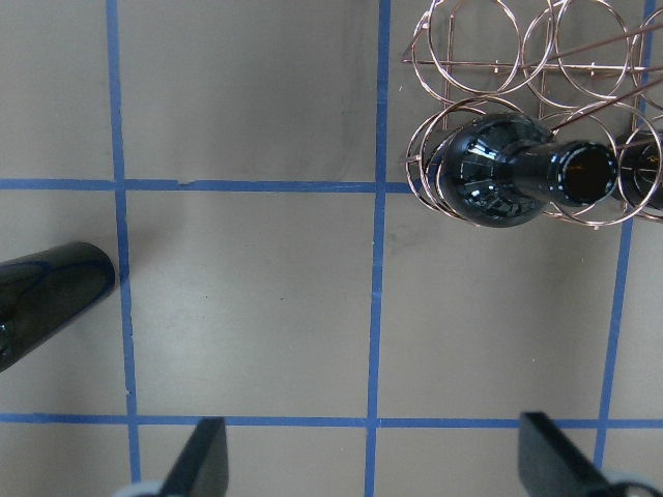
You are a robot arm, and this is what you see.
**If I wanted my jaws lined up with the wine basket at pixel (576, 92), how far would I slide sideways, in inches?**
right by 8.2 inches

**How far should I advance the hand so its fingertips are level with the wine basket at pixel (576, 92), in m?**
about 0.294 meters

